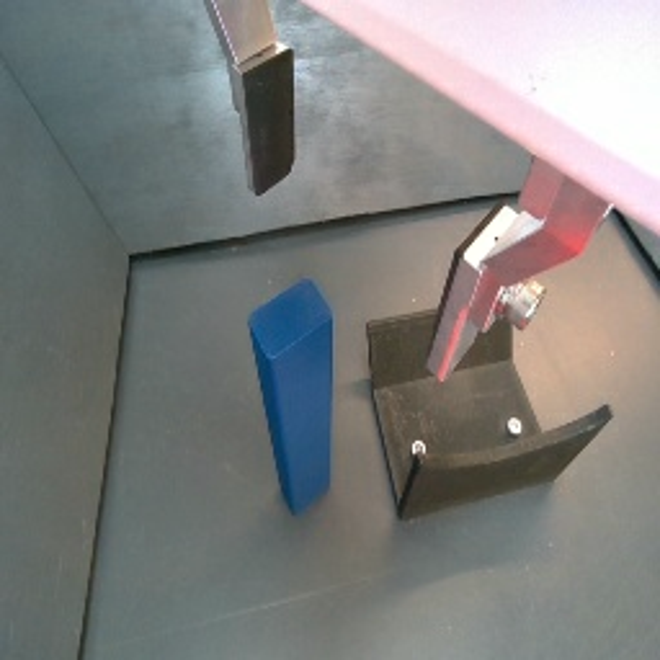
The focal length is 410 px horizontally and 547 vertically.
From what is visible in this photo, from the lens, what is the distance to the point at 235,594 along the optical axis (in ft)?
0.858

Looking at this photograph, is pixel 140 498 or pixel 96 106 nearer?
pixel 140 498

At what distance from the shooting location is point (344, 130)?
0.398m

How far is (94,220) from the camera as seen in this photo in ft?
1.218

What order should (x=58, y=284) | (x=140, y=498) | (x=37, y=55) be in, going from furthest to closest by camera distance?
(x=37, y=55)
(x=58, y=284)
(x=140, y=498)

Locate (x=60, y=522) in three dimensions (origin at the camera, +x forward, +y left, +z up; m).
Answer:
(0.258, 0.169, -0.092)

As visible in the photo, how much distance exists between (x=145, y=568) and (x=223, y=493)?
61 millimetres

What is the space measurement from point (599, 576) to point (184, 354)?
1.083ft

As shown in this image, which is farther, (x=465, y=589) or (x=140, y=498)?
(x=140, y=498)

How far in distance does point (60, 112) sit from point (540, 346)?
1.499 feet

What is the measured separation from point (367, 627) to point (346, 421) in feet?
0.357

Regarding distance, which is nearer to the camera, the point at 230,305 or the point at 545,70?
the point at 545,70

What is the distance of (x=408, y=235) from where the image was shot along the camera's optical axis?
40.7 cm

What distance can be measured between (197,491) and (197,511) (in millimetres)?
11

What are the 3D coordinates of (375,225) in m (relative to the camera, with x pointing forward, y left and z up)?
(0.415, -0.054, 0.083)

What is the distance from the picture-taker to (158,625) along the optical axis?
0.832 ft

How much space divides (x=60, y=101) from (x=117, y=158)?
59 millimetres

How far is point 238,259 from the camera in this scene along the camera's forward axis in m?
0.396

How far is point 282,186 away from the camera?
39.7 centimetres

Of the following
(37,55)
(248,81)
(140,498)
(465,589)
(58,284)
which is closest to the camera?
(248,81)

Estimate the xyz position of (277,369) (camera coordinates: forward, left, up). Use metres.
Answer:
(0.169, 0.019, -0.012)

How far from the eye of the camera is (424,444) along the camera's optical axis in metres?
0.292

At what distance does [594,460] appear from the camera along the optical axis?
300 millimetres
